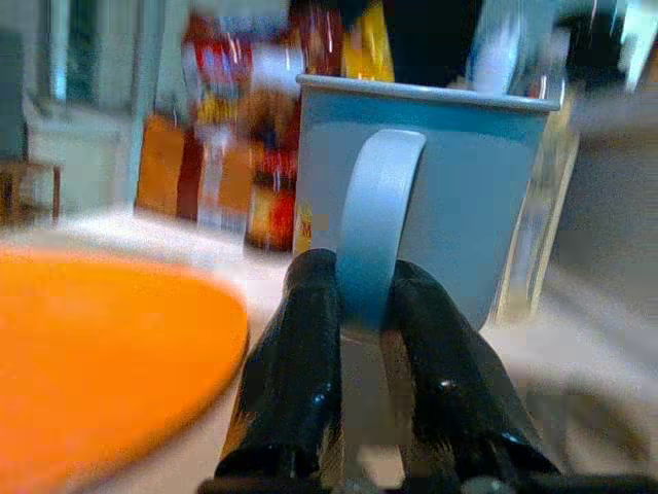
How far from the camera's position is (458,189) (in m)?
0.111

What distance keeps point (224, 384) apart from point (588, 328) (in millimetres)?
356

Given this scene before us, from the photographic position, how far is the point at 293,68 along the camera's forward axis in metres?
0.452

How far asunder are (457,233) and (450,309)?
4.4 cm

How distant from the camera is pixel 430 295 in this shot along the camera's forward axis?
8.0cm

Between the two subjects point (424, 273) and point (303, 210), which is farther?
point (303, 210)

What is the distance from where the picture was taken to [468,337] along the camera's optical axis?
0.229 ft

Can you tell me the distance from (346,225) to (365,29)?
0.447 meters

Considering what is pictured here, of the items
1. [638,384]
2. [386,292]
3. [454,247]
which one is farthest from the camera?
[638,384]

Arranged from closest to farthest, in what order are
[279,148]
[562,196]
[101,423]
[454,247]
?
[454,247] → [101,423] → [562,196] → [279,148]

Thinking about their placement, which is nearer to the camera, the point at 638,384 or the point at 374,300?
the point at 374,300

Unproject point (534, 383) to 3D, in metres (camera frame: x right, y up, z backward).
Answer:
(0.132, -0.091, -0.269)

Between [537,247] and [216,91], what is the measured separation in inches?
14.94

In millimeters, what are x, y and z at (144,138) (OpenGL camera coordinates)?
(-224, 125, -511)

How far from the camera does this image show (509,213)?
0.123 metres

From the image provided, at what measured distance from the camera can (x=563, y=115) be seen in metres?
0.370

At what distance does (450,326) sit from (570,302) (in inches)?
17.26

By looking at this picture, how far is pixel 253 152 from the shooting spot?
1.564 feet

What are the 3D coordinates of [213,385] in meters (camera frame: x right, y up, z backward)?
(-0.051, -0.064, -0.186)

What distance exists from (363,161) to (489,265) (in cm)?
6.0

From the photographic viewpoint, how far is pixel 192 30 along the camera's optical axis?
1.604ft

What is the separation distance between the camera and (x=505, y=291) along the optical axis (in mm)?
390
